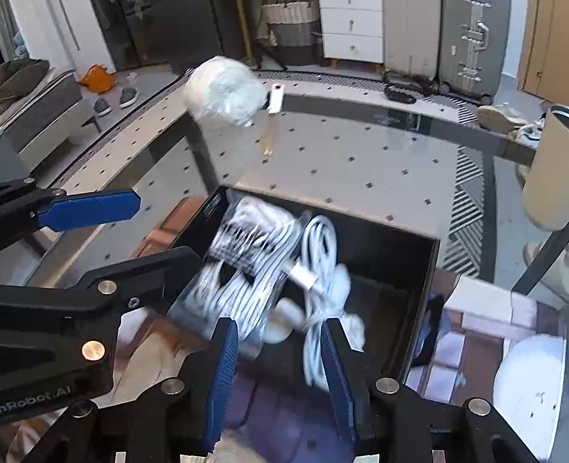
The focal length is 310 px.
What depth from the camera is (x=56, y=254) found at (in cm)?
35.1

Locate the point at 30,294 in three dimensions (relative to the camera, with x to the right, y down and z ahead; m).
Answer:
(-0.083, 0.019, 0.075)

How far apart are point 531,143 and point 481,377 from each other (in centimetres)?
120.7

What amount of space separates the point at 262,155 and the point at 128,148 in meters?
1.27

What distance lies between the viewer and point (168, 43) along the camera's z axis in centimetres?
189.2

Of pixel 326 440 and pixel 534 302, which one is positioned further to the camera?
pixel 534 302

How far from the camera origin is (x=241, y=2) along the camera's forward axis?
1.62 m

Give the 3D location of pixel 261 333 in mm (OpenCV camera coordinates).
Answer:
(-17, 74, 218)

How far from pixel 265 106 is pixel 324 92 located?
1.15 metres

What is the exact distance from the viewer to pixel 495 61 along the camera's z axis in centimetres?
112.5

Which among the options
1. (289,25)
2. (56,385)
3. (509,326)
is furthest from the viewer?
(289,25)

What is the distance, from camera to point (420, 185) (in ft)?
1.18

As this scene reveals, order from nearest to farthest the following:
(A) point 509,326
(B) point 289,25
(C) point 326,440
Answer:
1. (C) point 326,440
2. (A) point 509,326
3. (B) point 289,25

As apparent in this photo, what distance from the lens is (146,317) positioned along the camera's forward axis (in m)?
0.26

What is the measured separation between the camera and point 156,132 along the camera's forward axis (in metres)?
1.46

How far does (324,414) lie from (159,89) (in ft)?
7.29

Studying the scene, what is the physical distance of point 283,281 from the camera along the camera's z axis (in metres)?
0.22

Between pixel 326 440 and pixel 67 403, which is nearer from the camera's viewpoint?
pixel 67 403

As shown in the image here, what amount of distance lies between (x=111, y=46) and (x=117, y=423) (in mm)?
3204

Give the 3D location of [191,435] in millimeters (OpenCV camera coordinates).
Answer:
(-22, 47, 59)

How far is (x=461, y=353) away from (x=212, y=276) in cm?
20.3

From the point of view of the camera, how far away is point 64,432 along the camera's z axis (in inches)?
1.96

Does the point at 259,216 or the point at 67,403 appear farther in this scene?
the point at 259,216
